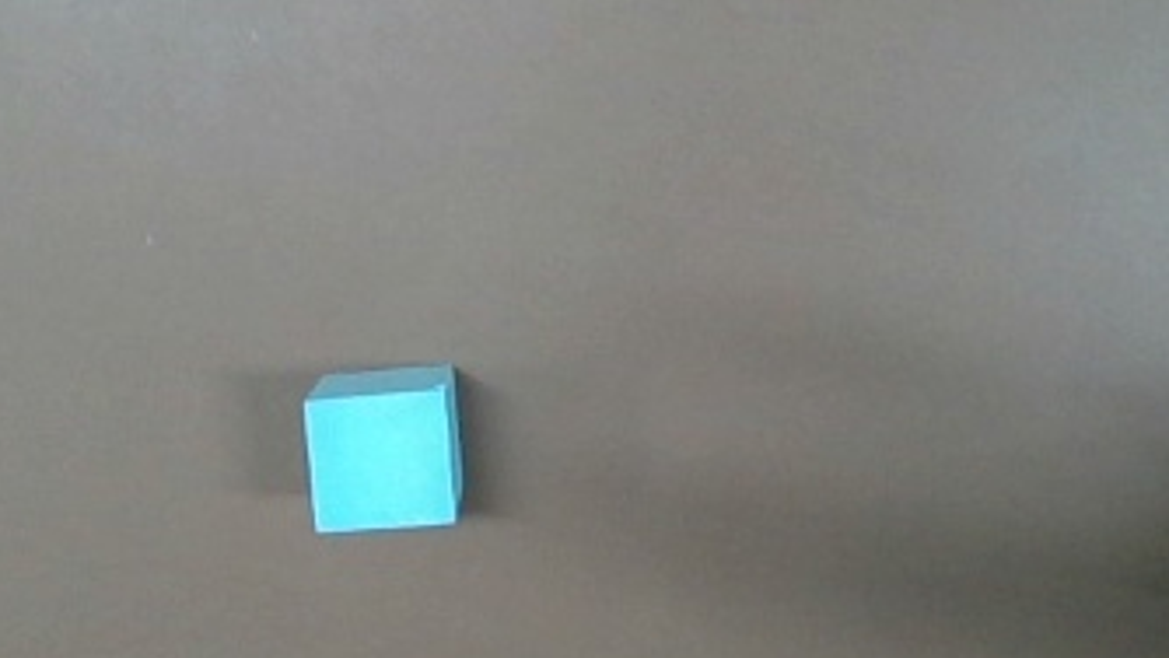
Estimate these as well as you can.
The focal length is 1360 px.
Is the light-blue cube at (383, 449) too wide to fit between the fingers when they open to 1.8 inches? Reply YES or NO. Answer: YES
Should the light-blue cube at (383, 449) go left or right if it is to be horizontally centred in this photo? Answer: right
